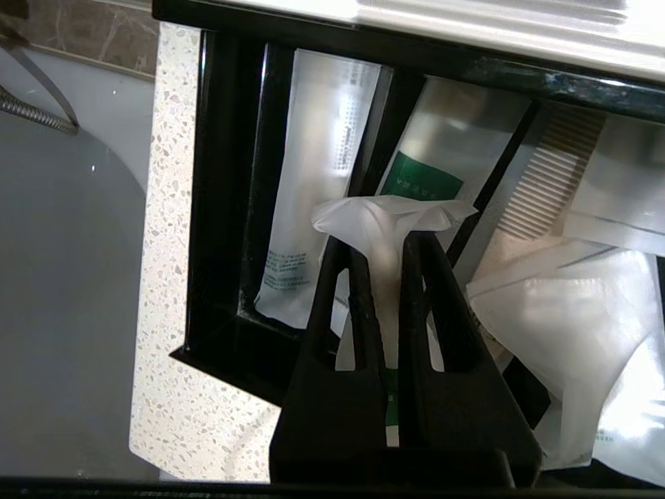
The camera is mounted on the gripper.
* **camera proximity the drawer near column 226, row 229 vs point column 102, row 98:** The drawer near column 226, row 229.
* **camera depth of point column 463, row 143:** 16 cm.
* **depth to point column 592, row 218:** 15 cm.
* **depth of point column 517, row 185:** 16 cm.
